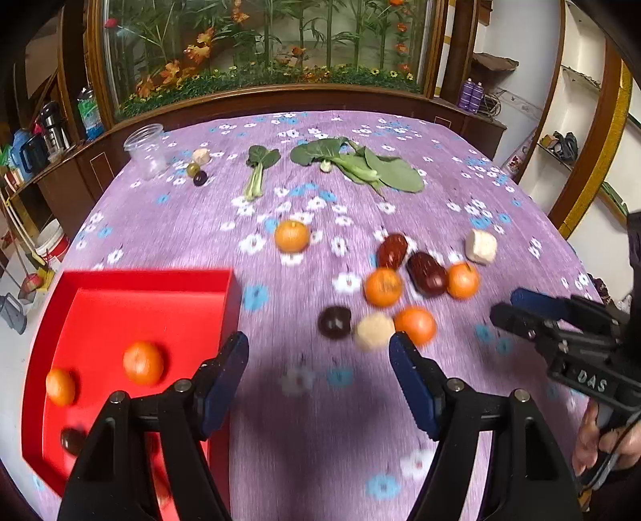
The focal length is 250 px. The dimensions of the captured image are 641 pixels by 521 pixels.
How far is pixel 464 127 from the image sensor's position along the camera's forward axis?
3.608ft

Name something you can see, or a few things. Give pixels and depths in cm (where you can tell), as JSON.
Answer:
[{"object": "red tray", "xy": [148, 281], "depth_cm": 18.7}, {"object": "dark fruit", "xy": [72, 441]}, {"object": "lone orange", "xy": [291, 237], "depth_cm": 22.5}, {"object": "dark plum", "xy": [333, 323], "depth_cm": 17.7}, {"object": "clear cup", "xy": [147, 150]}, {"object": "bucket", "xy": [52, 245]}]

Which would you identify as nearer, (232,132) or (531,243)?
(531,243)

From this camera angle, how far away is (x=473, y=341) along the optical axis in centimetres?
18.5

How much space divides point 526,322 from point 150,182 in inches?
20.32

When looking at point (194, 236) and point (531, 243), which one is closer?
point (194, 236)

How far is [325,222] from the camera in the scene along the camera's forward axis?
267mm

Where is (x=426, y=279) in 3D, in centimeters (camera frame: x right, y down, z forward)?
(9.4, 0.9, 20.3)

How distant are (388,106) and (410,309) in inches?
53.29

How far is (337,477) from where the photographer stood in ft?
0.392

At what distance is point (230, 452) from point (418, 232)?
284 mm

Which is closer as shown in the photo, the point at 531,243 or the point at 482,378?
the point at 482,378

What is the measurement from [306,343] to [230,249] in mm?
126

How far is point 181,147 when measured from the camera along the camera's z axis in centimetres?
42.2

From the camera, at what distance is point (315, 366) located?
6.77 inches

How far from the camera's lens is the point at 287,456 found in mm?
129

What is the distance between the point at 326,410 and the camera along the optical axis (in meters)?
0.151

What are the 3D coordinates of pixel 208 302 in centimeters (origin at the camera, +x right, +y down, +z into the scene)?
(-9.7, 2.9, 19.9)
